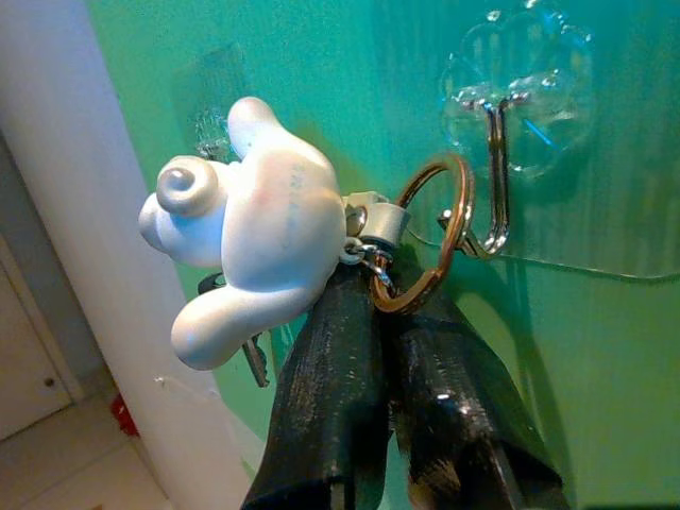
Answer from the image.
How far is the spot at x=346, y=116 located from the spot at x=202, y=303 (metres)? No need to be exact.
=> The distance is about 0.06 metres.
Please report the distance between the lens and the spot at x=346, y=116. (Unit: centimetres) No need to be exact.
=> Its depth is about 10 centimetres.
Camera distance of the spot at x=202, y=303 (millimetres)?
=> About 79 millimetres.
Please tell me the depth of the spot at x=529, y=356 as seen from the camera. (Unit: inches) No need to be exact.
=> 4 inches or so.
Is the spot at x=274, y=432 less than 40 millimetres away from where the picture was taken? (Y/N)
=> N.
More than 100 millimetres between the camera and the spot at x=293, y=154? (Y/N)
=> N.
